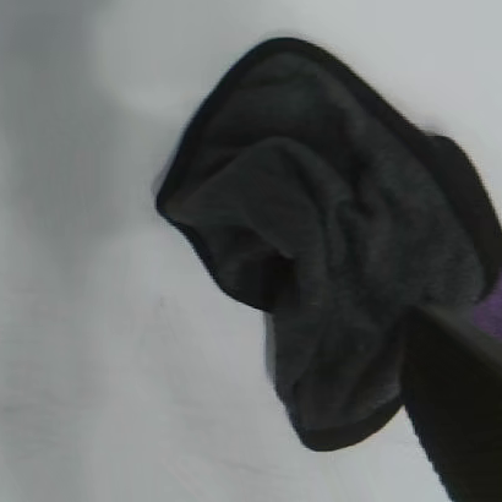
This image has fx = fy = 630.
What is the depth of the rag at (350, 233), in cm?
27.4
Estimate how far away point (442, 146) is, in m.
0.27
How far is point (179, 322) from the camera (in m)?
0.30
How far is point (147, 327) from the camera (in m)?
0.31
